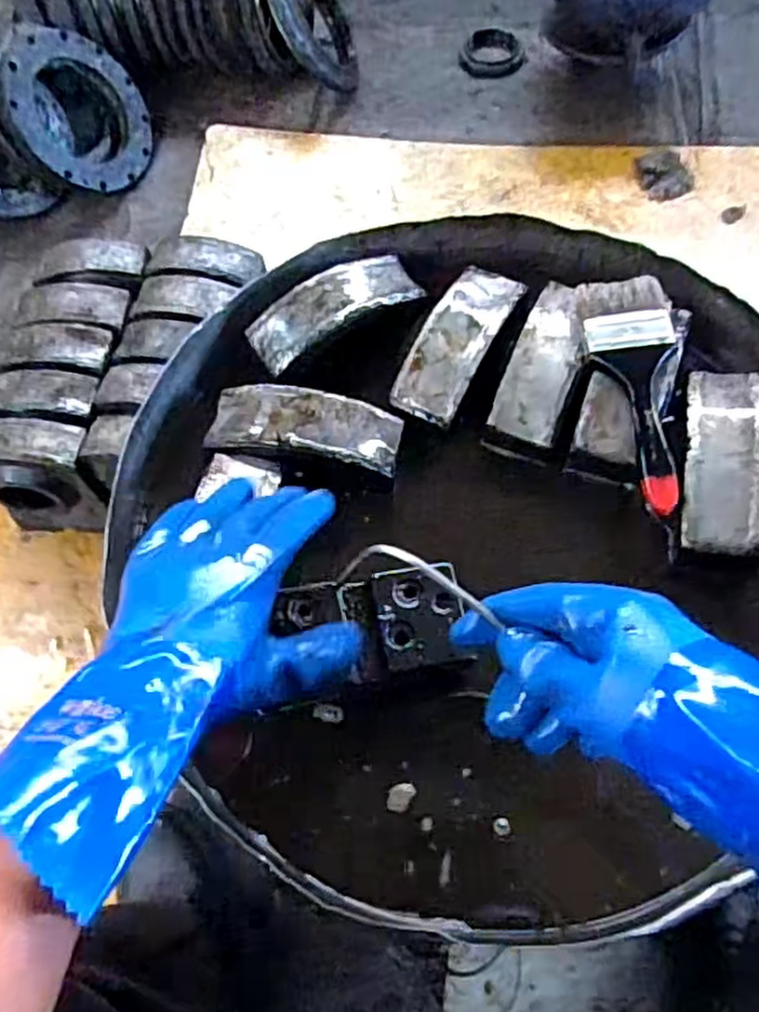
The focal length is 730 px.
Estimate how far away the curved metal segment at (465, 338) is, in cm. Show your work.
Edges: (495, 274), (414, 416)
Actual span parallel to the image plane ≈ 14.2 cm
Span in pixels = sqrt((495 - 414)^2 + (416 - 274)^2) = 163 px
Depth = focal length * actual span / span in pixels = 730 * 14.2 / 163 = 63.6 cm
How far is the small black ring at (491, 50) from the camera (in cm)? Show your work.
Edges: (458, 54), (525, 54)
Actual span parallel to the image plane ≈ 13.1 cm
Span in pixels = 525 - 458 = 67 px
Depth = focal length * actual span / span in pixels = 730 * 13.1 / 67 = 142.7 cm
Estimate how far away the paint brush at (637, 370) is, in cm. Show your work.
Edges: (653, 299), (652, 515)
Actual span parallel to the image plane ≈ 17.0 cm
Span in pixels = sqrt((653 - 652)^2 + (515 - 299)^2) = 216 px
Depth = focal length * actual span / span in pixels = 730 * 17.0 / 216 = 57.5 cm
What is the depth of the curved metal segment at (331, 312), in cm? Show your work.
Edges: (254, 350), (403, 268)
Actual span parallel to the image plane ≈ 15.3 cm
Span in pixels = sqrt((403 - 254)^2 + (350 - 268)^2) = 170 px
Depth = focal length * actual span / span in pixels = 730 * 15.3 / 170 = 65.7 cm
